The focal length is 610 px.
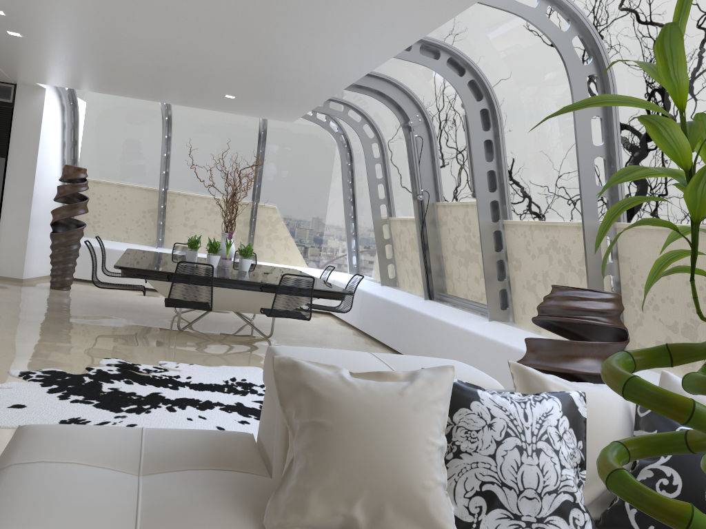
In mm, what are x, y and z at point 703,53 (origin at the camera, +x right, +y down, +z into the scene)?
(2111, -1272, 3681)

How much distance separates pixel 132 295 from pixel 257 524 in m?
8.26

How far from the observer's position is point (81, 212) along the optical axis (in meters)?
8.89

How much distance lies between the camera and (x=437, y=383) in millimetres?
1955

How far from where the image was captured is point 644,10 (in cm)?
389

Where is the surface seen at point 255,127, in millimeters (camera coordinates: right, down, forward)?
(-1603, -2260, 10047)

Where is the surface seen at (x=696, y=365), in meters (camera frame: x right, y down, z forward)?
(2.28, 0.67, 4.05)

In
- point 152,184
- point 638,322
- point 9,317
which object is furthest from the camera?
point 152,184

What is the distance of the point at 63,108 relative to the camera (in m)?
9.70

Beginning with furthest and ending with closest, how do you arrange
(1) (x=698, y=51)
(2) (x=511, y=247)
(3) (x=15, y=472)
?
1. (2) (x=511, y=247)
2. (1) (x=698, y=51)
3. (3) (x=15, y=472)

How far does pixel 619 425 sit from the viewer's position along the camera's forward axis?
221cm

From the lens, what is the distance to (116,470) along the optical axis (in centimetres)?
203

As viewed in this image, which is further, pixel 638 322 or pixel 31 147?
pixel 31 147

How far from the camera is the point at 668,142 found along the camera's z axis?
0.50m

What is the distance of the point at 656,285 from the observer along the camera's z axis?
14.0 feet

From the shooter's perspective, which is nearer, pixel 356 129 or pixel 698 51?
pixel 698 51

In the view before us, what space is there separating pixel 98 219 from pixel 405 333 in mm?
6101

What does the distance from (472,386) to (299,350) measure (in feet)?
2.42

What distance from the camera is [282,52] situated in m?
5.47

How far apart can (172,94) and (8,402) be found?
17.4 feet

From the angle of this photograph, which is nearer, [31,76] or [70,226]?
[31,76]

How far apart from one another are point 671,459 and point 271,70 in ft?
17.2

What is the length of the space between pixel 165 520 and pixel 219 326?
20.4ft
